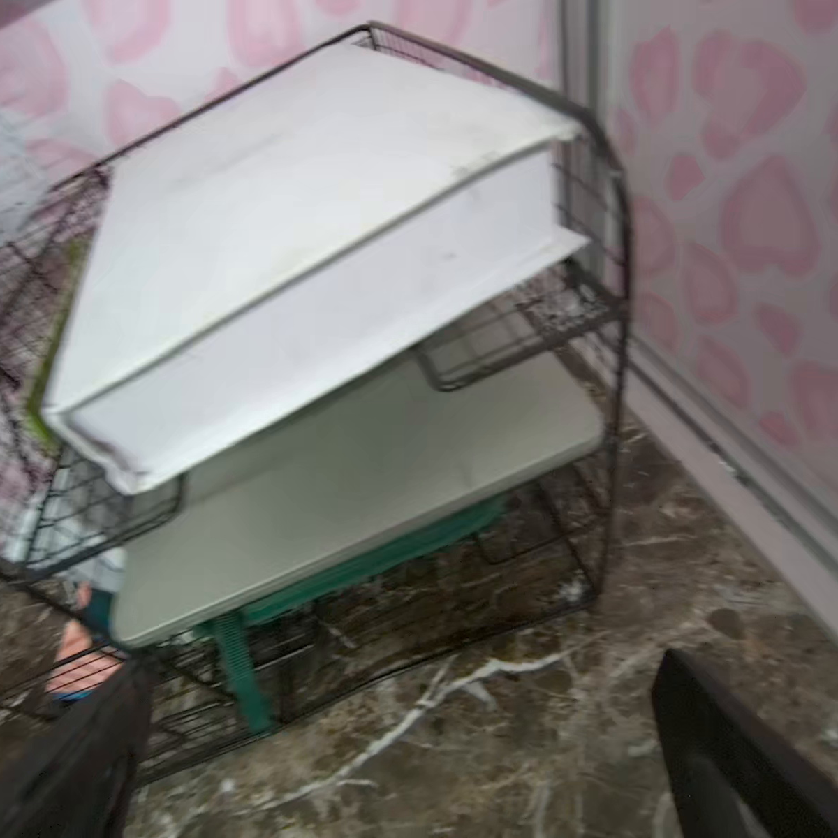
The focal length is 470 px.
Expressed in the hand's own frame, the displacement to the thick white book at (306,240) is 27 mm left, 69 mm up and 90 mm forward.
